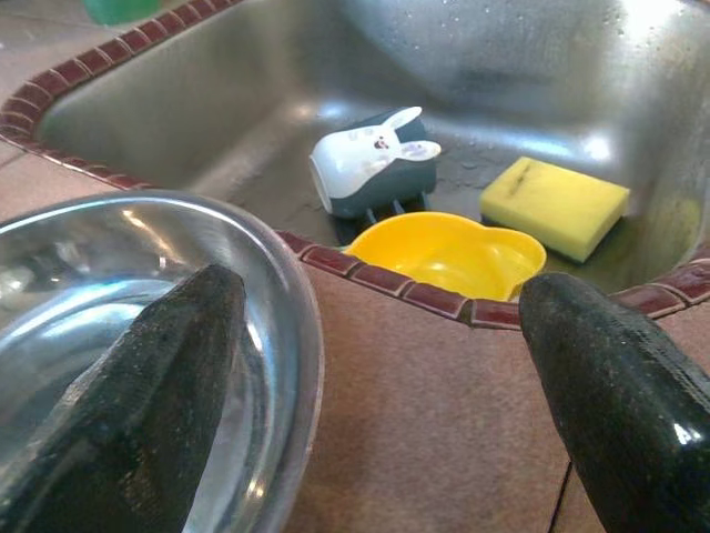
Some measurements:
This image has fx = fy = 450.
[request] Checking: how far is the spot at pixel (391, 297) from my camera right now?
[reply] 148 millimetres
[request] Checking: how far is the spot at pixel (196, 112) from my camera right now?
[reply] 420 millimetres
[request] Checking: how far is the spot at pixel (452, 142) from my camera right now?
[reply] 451 millimetres
[request] Checking: how far is the spot at pixel (320, 70) from my camera right now?
[reply] 485 millimetres
[request] Checking: how far is the spot at pixel (192, 47) from my camera right now?
[reply] 399 millimetres
